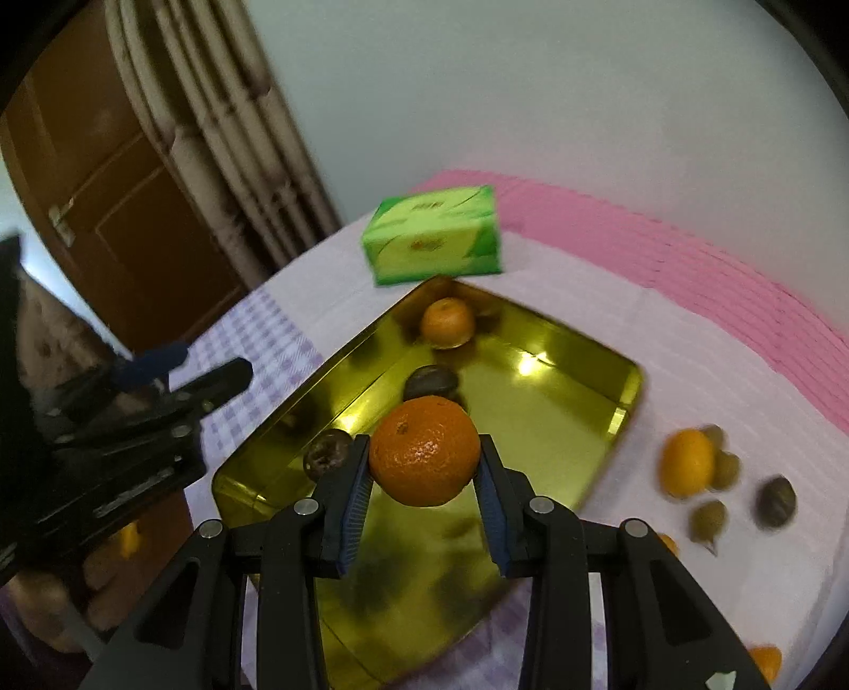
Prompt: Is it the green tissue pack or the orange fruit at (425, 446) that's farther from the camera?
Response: the green tissue pack

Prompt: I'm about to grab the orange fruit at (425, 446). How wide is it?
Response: 1.5in

